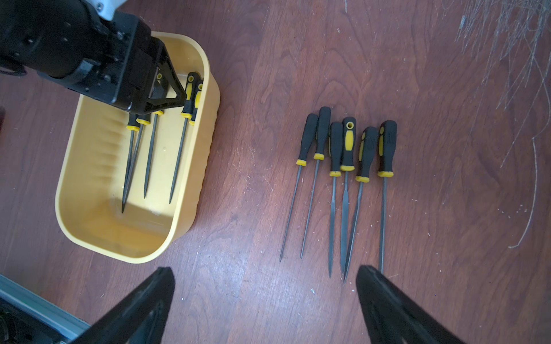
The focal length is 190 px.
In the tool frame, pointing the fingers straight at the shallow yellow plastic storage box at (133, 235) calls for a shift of 6.9 inches to the left and 3.8 inches down.
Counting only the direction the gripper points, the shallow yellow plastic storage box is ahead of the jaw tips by 4.9 inches.
